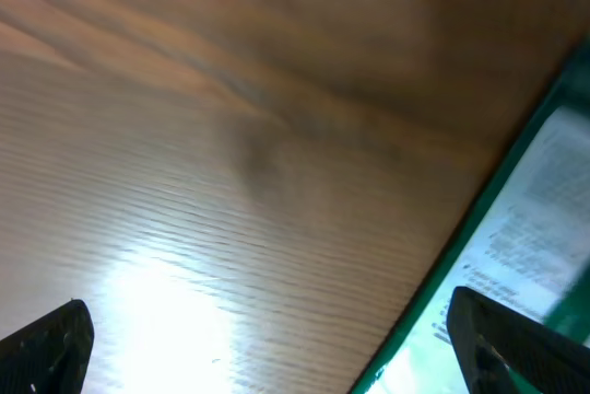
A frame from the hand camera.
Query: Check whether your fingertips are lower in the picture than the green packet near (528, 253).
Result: Yes.
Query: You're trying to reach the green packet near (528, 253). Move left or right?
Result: Right.
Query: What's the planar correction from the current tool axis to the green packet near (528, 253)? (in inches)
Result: 5.0 inches right; 0.9 inches down.
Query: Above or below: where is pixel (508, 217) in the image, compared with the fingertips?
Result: Above.
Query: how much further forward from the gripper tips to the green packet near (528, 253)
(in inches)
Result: 2.7 inches.
